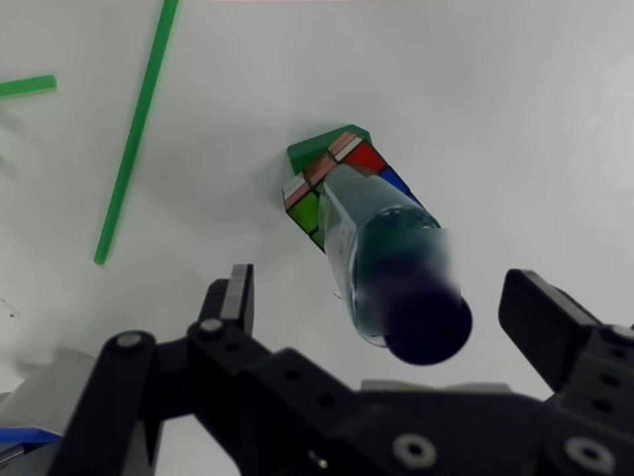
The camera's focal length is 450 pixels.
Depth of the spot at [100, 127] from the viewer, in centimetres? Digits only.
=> 29.9
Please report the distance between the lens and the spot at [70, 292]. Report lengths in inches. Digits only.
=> 13.3
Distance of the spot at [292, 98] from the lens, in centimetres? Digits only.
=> 30.7
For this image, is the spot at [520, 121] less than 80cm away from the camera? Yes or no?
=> yes
